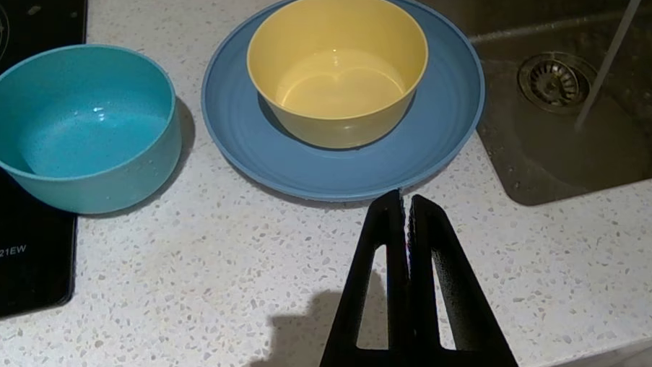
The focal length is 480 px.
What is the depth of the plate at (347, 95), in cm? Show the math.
True size ≈ 20.2 cm
Edges: (201, 95), (484, 95)
Apparent size = 484 − 201 = 283 px
Depth = focal length × true size ÷ apparent size = 480 × 20.2 ÷ 283 = 34.3 cm
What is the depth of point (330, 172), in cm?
33.7
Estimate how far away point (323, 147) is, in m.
0.350
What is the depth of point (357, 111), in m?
0.363
